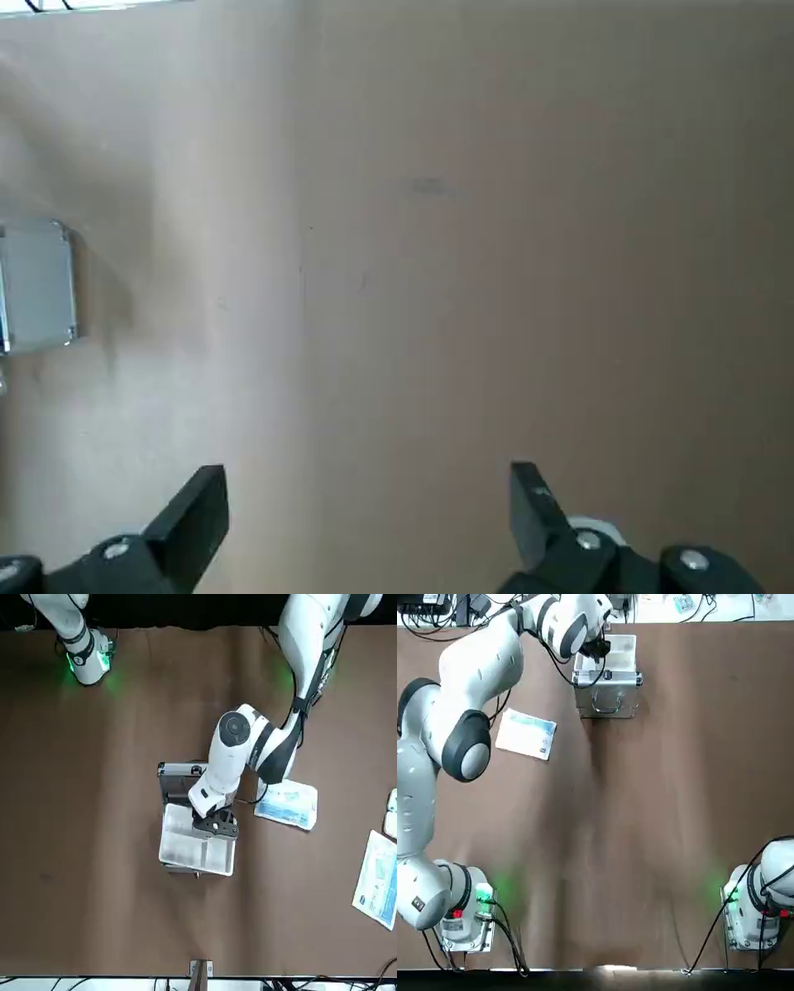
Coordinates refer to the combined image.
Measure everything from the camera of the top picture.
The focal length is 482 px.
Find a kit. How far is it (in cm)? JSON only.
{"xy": [38, 302], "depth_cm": 57.7}
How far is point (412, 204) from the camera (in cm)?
62.1
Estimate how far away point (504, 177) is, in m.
0.613
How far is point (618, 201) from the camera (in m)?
0.610
